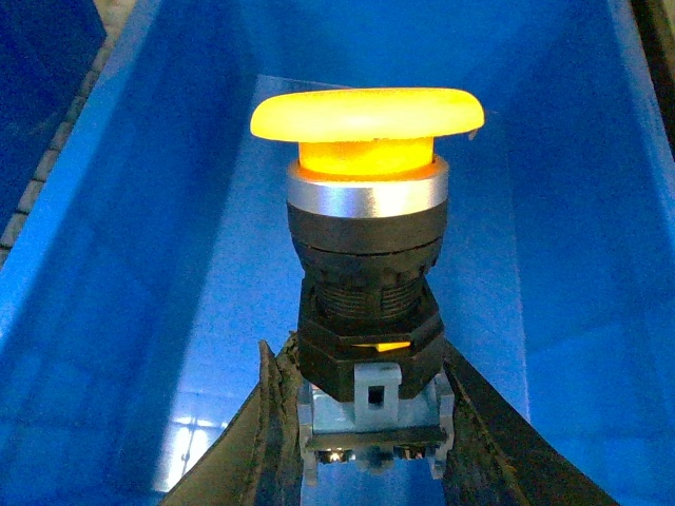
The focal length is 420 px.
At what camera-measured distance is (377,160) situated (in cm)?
6.5

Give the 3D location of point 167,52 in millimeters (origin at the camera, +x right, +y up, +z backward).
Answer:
(-111, 134, -270)

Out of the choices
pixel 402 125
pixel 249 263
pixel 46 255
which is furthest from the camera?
pixel 249 263

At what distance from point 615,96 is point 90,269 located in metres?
0.342

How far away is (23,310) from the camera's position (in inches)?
6.72

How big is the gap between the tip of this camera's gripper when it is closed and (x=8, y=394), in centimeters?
16.0

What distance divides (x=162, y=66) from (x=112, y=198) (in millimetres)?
100

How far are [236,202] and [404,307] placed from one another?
0.336 m

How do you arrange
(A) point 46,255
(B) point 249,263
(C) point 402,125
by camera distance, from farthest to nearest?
(B) point 249,263
(A) point 46,255
(C) point 402,125

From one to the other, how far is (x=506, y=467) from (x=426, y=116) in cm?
5.4

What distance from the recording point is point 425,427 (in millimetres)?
80

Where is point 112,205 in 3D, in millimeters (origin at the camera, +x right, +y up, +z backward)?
(-122, 29, -226)

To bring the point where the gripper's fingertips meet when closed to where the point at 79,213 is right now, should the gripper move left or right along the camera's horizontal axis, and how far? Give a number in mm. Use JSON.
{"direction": "left", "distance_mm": 131}

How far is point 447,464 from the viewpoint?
0.273 ft

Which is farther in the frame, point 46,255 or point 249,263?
point 249,263

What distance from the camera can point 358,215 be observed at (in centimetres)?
6.5

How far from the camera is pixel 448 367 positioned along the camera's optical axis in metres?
0.081

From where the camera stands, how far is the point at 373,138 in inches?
2.39

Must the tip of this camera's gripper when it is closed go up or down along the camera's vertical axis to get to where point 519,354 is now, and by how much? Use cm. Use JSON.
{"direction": "down", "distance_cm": 5.8}

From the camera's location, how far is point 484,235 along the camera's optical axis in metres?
0.396

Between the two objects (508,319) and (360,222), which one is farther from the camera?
(508,319)

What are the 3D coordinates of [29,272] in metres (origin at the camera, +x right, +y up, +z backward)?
(-0.128, -0.006, -0.172)

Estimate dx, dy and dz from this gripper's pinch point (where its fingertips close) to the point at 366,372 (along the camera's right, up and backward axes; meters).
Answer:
(-0.003, 0.002, 0.027)

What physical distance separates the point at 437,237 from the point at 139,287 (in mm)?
260

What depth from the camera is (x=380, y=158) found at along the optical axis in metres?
0.065

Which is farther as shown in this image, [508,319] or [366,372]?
[508,319]
